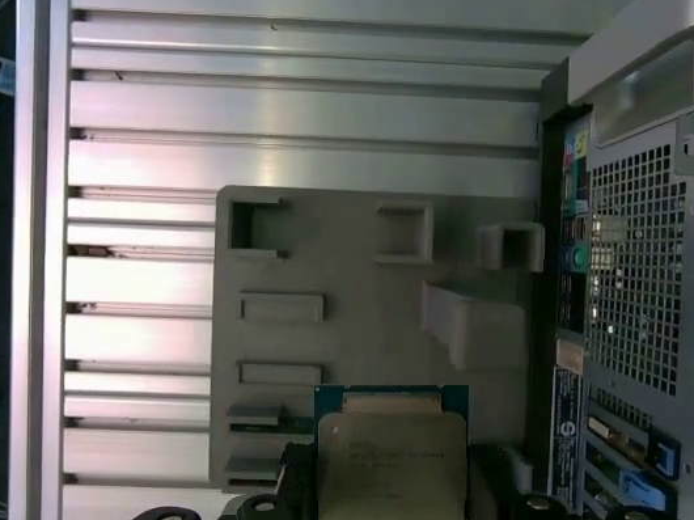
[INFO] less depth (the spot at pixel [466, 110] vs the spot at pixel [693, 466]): the spot at pixel [693, 466]
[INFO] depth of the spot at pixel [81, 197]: 36 cm
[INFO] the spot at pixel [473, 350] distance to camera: 21 cm
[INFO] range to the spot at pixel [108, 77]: 36 cm
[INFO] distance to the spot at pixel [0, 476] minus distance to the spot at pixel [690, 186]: 97 cm
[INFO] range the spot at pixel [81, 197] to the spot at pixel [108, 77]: 8 cm
